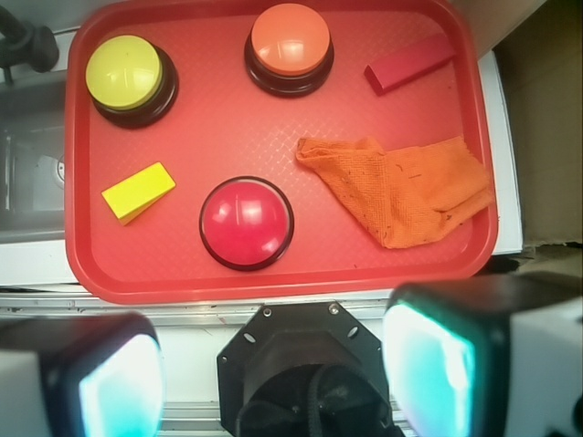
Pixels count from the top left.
Measured in 3D, the distance from the yellow button near (x=123, y=72) to pixel (x=440, y=127) is 32 centimetres.
The distance from the red button near (x=247, y=222) to the red tray near (x=274, y=275) is 6 centimetres.
Pixel (x=440, y=127) sits deeper in the scene than the yellow button near (x=123, y=72), by 6 centimetres.
Going straight from pixel (x=217, y=133) to pixel (x=51, y=213) covers 19 centimetres.
From pixel (x=144, y=17) to pixel (x=511, y=150) it is 44 centimetres.
In this image, the depth of the red button near (x=247, y=222) is roughly 26 centimetres.
Relative to the camera, pixel (x=51, y=213) sits at a depth of 29 centimetres.
From the camera's viewpoint, the closer of pixel (x=217, y=133) and pixel (x=511, y=150) is pixel (x=217, y=133).
